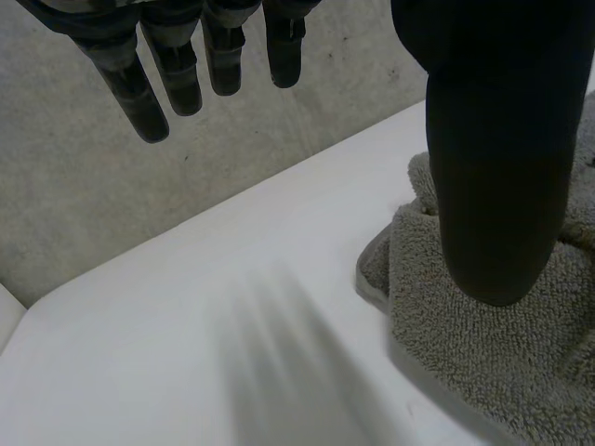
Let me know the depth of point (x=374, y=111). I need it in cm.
71.5 cm

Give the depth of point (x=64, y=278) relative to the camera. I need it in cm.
62.6 cm

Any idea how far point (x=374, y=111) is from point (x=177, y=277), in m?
0.480 m

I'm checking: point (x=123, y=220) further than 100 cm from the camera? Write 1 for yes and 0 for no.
0

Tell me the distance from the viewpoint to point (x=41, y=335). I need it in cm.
50.6 cm

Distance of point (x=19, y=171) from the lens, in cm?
55.3 cm

